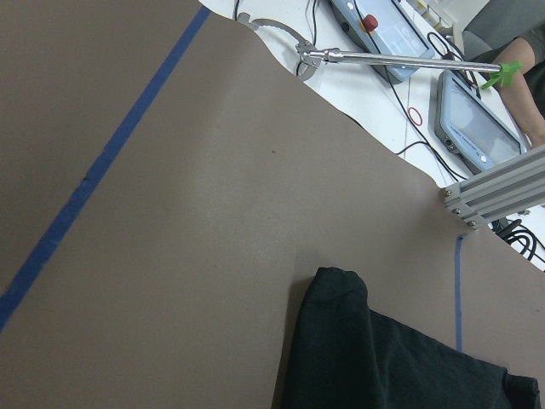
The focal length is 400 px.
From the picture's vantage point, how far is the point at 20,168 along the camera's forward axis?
0.248 m

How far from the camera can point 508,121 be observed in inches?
43.21

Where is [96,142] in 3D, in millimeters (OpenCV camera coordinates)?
(-125, -46, 282)

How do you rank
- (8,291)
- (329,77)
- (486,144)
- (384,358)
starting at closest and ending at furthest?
(8,291)
(384,358)
(329,77)
(486,144)

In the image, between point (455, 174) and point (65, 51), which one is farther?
point (455, 174)

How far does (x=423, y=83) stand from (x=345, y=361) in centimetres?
73.7

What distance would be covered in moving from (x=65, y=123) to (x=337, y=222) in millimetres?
251

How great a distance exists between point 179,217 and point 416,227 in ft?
0.960

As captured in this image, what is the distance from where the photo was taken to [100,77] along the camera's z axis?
303 mm

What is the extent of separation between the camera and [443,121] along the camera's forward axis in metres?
0.803

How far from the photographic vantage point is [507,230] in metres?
0.660

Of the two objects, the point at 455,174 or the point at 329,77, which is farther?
the point at 455,174

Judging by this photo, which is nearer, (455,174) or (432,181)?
(432,181)

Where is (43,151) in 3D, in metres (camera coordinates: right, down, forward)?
(-0.150, -0.037, 0.259)

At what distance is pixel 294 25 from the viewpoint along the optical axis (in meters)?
0.677

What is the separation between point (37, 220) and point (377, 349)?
0.946 ft

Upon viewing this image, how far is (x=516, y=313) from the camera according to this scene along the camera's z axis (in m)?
0.521

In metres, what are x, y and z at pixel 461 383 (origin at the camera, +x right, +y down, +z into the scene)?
(0.192, 0.180, 0.401)

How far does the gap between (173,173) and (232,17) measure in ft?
1.259

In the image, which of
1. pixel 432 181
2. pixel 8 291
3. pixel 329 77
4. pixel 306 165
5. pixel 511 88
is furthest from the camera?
pixel 511 88

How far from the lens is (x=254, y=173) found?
35.5 cm

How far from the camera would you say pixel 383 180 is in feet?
1.520

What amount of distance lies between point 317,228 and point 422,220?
17.3 centimetres
